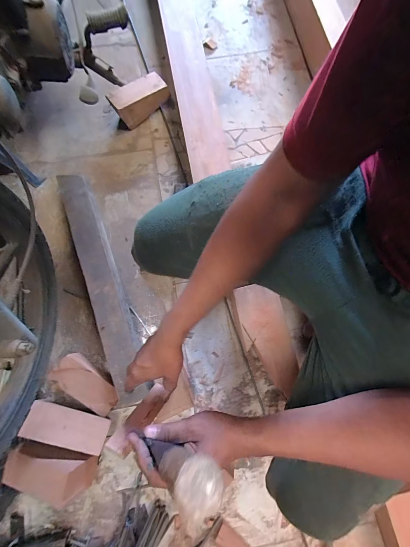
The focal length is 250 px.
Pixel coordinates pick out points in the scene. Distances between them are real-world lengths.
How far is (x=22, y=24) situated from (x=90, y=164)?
32.4cm

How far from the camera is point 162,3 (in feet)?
2.519

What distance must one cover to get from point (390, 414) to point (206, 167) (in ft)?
2.056

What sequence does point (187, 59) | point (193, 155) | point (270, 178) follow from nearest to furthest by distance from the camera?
point (270, 178), point (193, 155), point (187, 59)

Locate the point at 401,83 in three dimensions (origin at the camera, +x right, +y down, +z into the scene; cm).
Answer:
(14.2, -13.8, 18.1)

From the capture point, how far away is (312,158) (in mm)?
219

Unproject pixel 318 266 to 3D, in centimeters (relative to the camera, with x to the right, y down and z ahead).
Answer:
(16.3, -1.0, 35.7)

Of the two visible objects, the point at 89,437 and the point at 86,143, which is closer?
the point at 89,437

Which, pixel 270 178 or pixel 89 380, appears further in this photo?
pixel 89 380

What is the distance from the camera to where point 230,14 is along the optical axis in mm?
878

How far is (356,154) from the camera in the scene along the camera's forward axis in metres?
0.214

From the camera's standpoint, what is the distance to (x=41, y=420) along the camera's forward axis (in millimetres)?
512

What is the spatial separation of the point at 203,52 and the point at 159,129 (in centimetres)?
31.9

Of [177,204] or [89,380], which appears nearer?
[177,204]

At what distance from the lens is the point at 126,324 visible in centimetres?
60.5

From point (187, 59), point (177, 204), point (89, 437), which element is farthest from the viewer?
point (187, 59)

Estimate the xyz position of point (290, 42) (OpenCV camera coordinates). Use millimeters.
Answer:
(287, -774, 836)

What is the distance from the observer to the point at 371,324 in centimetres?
34.7

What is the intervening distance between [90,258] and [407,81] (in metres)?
0.649

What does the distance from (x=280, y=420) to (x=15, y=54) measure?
77.2cm

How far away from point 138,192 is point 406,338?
686 millimetres

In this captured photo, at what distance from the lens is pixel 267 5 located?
86.0 centimetres

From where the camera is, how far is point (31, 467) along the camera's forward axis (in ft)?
1.680
